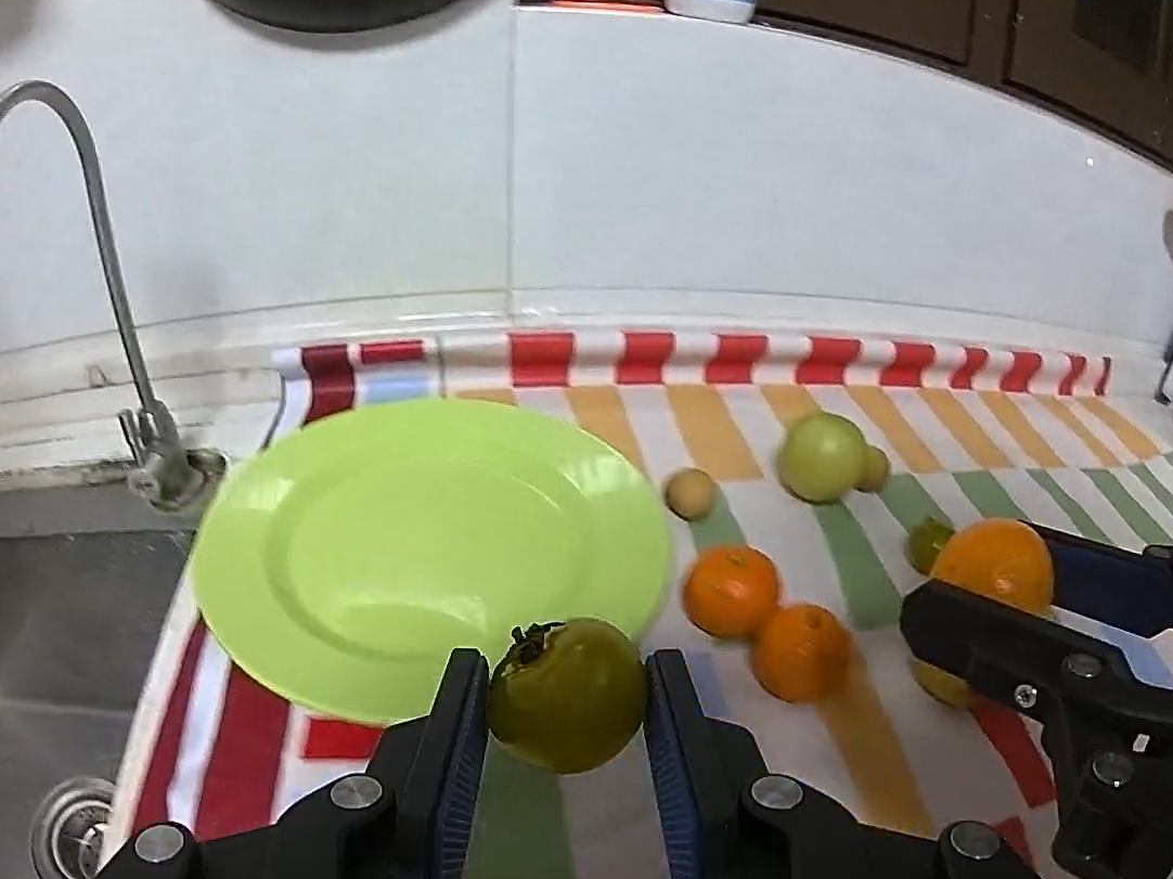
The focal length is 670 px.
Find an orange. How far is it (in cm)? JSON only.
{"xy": [732, 586], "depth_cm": 26.3}
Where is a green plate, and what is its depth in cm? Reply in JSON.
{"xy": [388, 538], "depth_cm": 30.8}
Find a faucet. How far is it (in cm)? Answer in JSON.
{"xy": [171, 474], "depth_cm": 34.9}
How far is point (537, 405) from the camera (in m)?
0.42
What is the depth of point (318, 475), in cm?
33.1
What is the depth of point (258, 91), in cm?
30.5
